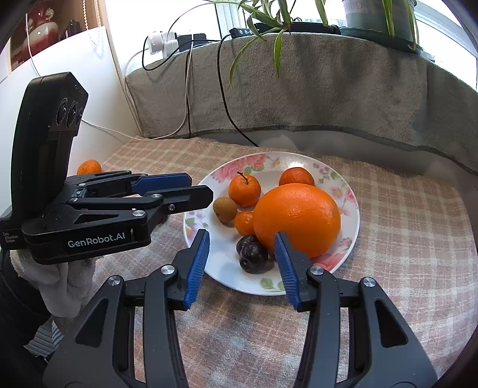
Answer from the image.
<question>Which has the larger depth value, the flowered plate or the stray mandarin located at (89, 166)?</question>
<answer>The stray mandarin.</answer>
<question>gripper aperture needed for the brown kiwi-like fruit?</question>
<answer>0.024 meters.</answer>
